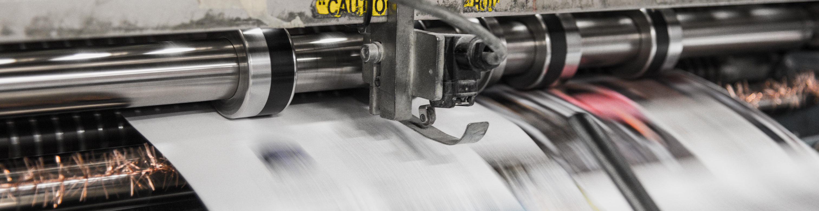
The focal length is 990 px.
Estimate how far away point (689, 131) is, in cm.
110.6
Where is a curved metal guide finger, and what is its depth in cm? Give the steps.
Position in the image: (446, 138)
Opposite edges: (401, 123), (486, 133)
Span in pixels = √((486 - 401)² + (133 - 123)²) = 86 px
Real span ≈ 8.0 cm
Distance = focal length · real span / span in pixels = 990 · 8.0 / 86 = 92.1 cm
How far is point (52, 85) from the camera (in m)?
0.897
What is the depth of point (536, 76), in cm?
114.8
